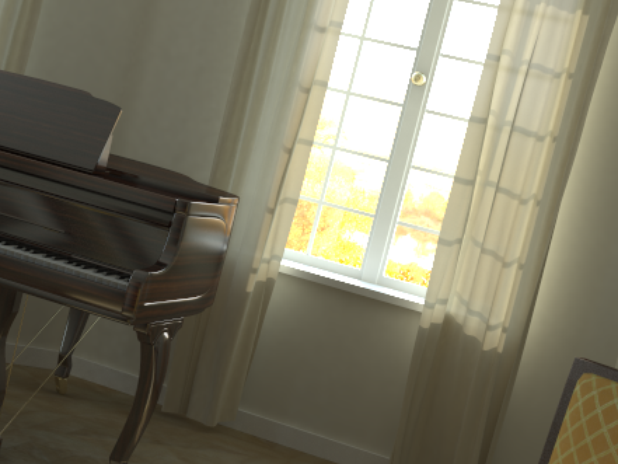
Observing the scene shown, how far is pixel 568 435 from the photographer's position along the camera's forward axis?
300 centimetres

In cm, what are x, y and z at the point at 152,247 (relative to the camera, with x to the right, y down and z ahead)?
(-54, 5, 425)

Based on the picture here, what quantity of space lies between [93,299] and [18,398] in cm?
179

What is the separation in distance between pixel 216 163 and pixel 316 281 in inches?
29.5

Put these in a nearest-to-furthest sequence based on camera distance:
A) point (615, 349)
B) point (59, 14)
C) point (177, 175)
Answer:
point (177, 175) < point (615, 349) < point (59, 14)

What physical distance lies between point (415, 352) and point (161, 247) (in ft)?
6.23

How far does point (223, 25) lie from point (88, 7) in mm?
689

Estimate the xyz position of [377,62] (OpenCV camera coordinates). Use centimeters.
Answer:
(35, -87, 637)

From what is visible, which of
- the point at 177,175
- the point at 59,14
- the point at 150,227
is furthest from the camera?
the point at 59,14

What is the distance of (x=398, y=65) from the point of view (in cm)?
634

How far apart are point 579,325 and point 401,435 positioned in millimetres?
956

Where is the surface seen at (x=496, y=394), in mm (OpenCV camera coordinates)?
(849, 738, 5735)

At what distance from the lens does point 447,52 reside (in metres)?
6.28

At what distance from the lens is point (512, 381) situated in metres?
5.74

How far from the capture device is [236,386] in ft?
19.7

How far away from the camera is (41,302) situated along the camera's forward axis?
6368 mm

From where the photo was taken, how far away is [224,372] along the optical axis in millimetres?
5926

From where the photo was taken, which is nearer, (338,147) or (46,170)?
(46,170)

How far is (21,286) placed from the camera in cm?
415

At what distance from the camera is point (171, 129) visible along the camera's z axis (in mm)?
6314

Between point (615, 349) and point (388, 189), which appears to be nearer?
point (615, 349)

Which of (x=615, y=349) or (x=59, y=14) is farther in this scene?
(x=59, y=14)

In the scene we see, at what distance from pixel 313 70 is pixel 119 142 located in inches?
46.0
